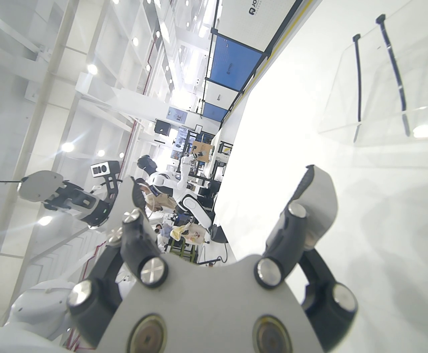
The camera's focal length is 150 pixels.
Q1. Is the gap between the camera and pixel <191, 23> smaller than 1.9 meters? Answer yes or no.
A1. No.

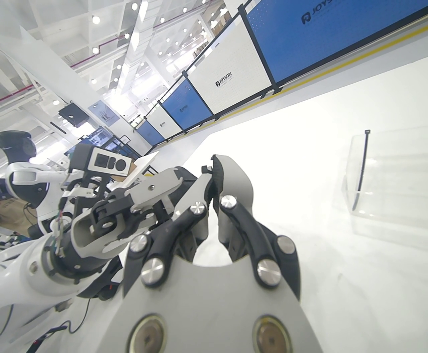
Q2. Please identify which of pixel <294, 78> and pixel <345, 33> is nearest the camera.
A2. Pixel <345, 33>.

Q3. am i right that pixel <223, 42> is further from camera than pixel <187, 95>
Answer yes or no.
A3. No.

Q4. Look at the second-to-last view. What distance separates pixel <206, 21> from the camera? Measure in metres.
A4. 4.18 meters.

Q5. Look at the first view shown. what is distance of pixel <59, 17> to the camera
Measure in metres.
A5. 2.25 meters.

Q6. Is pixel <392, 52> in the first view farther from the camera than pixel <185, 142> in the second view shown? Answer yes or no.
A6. No.

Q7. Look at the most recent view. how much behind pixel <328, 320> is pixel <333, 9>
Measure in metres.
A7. 1.28 meters.

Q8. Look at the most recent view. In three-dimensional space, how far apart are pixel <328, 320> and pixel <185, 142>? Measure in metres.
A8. 3.51 meters.

